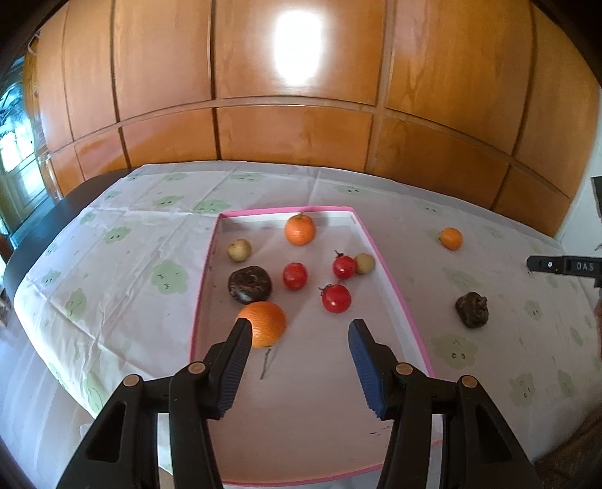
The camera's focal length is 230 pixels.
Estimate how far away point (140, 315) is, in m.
0.208
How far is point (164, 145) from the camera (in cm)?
52.1
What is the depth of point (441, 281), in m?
0.269
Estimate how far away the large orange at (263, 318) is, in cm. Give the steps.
Actual size ≈ 3.7 cm
Edge pixels: (255, 302), (275, 343)
Size in pixels = √((275 − 255)² + (343 − 302)²) = 46 px
Depth = focal length × actual size / size in pixels = 230 × 3.7 / 46 = 18.5 cm
